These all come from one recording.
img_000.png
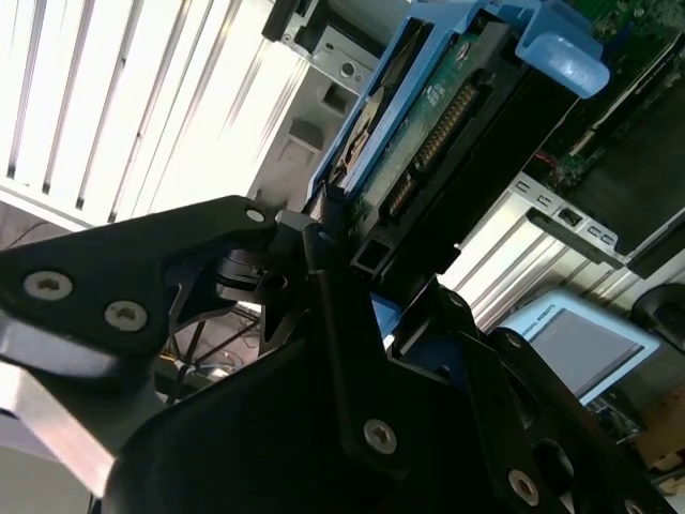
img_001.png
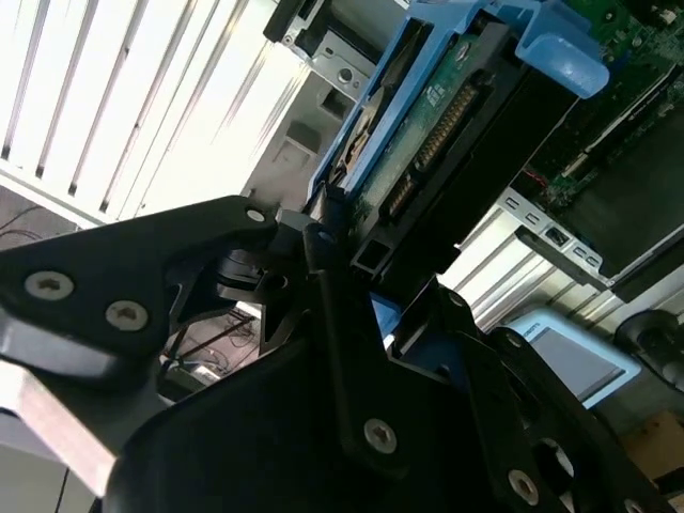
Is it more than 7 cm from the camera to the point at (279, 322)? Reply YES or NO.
YES
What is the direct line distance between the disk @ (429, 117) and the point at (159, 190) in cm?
roughly 47.0 cm
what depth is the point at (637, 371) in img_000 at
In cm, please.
Roughly 186.3 cm from the viewpoint.
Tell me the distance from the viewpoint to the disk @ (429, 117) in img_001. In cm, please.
Looks like 11.4 cm.
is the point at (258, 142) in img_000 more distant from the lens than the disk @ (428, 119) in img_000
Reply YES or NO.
YES
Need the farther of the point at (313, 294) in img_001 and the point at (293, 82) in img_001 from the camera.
That's the point at (293, 82) in img_001.
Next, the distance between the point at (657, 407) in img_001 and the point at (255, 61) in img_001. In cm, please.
About 229.7 cm, straight-line.
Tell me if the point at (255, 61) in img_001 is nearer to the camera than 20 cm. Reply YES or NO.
NO
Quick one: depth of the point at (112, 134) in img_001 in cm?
That's 47.8 cm.
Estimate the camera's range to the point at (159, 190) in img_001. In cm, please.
I'd say 51.5 cm.
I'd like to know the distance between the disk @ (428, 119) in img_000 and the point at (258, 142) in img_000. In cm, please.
Straight line: 39.1 cm.
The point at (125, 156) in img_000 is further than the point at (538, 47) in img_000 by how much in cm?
It's 39.9 cm deeper.
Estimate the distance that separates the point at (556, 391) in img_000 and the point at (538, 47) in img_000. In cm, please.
Close to 8.0 cm.
